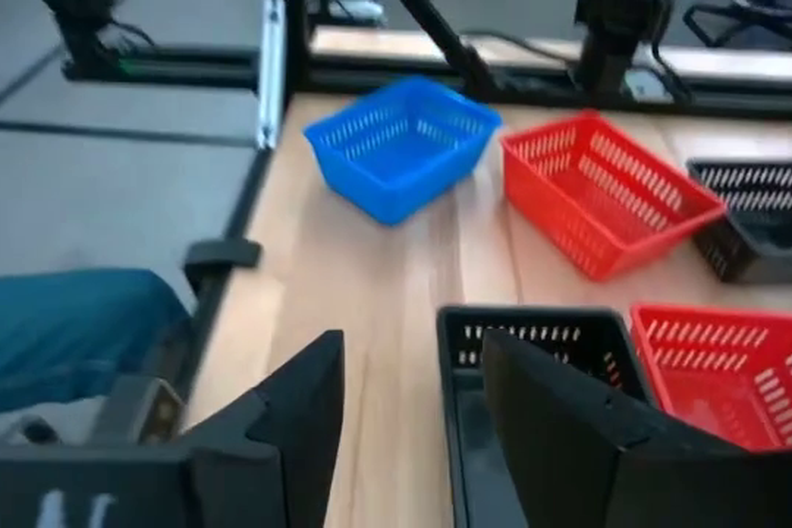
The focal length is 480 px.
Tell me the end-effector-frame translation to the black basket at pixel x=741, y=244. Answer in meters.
right: 0.268 m, down: 0.053 m and forward: 0.241 m
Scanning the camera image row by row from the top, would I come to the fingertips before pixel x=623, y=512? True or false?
true
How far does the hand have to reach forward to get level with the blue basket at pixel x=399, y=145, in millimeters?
409 mm
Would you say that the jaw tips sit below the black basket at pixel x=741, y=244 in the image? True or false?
true
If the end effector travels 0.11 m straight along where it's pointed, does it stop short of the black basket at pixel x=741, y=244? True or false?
true
